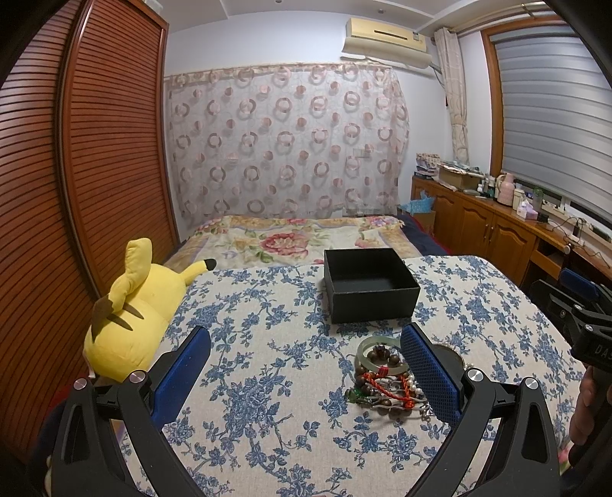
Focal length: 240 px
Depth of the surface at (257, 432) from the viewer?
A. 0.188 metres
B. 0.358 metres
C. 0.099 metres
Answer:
A
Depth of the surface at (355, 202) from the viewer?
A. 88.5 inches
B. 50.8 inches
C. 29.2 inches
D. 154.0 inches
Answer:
A
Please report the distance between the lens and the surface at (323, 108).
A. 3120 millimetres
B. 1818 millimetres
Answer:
B
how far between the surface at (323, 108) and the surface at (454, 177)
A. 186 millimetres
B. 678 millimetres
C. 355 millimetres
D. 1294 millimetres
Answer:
D
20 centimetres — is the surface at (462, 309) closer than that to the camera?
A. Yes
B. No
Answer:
B
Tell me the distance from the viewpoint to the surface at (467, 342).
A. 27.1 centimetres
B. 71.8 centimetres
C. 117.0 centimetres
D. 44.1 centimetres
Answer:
A
